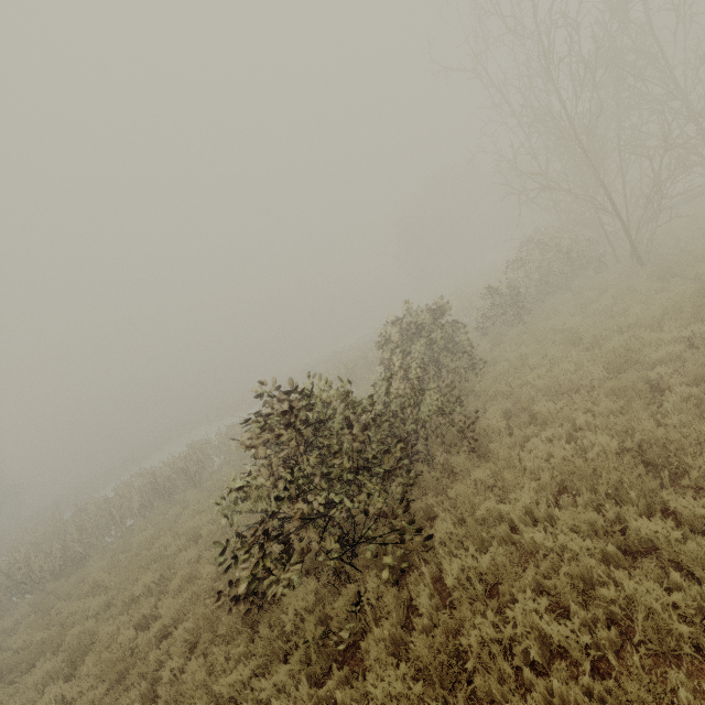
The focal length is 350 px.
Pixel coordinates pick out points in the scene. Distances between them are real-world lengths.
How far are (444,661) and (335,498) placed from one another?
2.07m

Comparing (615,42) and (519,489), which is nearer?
(519,489)

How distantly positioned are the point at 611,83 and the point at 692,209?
8.21m

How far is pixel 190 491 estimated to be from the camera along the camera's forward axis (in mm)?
15711

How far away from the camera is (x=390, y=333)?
1131cm

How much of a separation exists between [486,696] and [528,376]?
25.4ft

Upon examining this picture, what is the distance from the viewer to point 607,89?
1814 centimetres

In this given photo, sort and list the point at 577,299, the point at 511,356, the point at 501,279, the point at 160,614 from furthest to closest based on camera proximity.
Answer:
1. the point at 501,279
2. the point at 577,299
3. the point at 511,356
4. the point at 160,614

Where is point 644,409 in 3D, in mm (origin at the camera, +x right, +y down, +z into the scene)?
(5007, 971, 6035)

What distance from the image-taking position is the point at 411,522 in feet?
16.2

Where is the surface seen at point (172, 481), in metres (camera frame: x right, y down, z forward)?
(-9.09, 6.53, 17.78)

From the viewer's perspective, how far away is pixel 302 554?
5.06m

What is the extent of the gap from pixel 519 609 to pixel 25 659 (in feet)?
40.8

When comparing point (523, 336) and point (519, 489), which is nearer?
point (519, 489)

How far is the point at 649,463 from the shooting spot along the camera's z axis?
5508 mm

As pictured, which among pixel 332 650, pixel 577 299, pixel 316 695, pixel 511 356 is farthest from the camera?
pixel 577 299

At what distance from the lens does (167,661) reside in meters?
6.30

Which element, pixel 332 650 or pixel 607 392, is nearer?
pixel 332 650

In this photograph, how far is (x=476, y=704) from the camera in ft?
12.2
